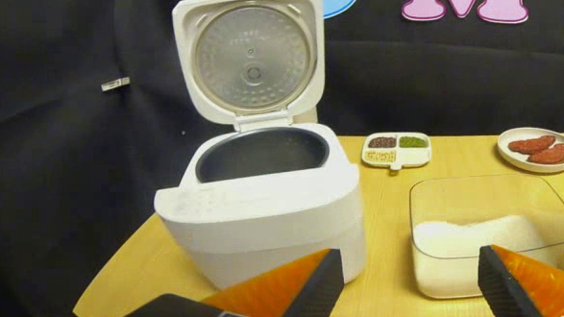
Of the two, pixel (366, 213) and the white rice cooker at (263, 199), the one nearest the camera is the white rice cooker at (263, 199).
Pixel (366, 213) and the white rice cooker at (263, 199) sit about 11.0 inches from each other.
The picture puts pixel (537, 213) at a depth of 13.8 inches.
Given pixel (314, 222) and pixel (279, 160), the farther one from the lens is pixel (279, 160).
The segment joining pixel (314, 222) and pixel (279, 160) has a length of 10.3 inches.
